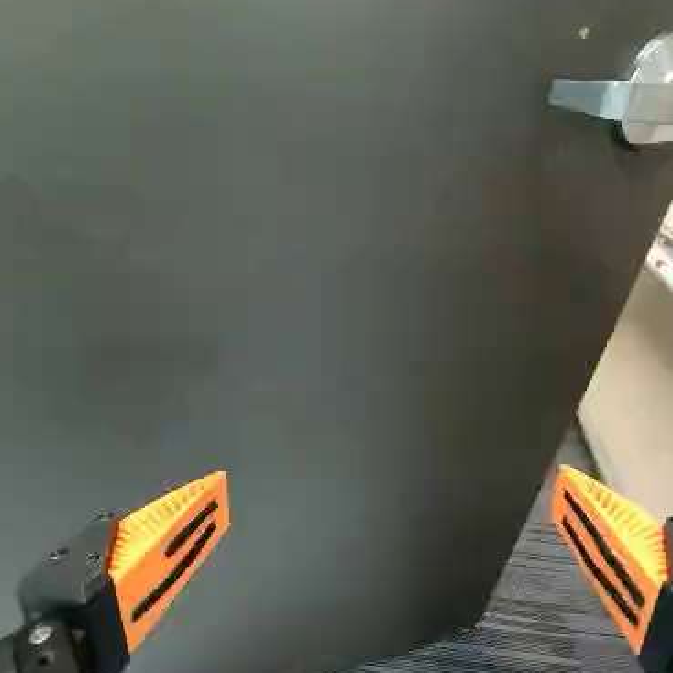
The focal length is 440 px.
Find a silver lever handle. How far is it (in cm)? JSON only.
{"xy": [668, 94], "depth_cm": 29.6}
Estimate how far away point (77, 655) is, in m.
0.10
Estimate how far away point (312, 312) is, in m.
0.39
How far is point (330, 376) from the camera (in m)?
0.43
